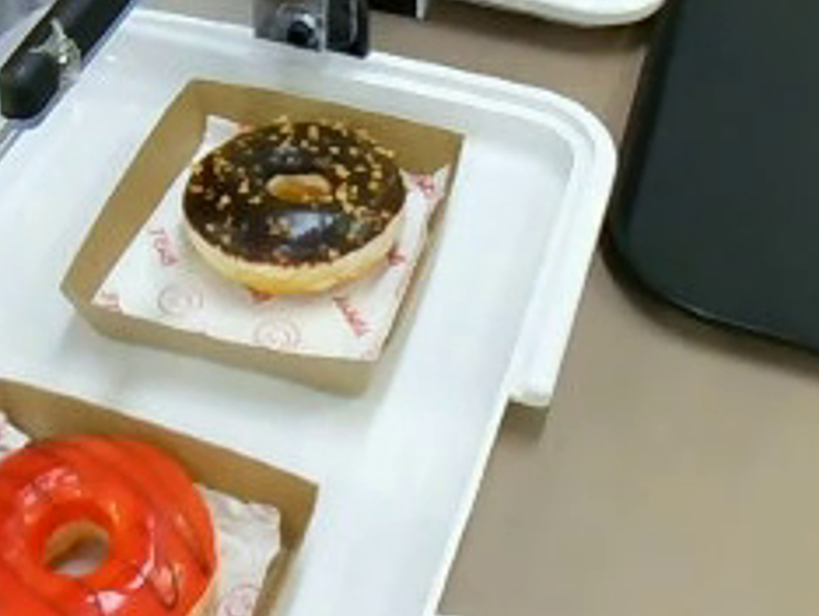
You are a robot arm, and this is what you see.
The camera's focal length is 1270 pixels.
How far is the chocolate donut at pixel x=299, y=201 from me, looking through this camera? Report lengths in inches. Around 21.1 in
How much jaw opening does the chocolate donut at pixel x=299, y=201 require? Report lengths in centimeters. Around 9.4 cm
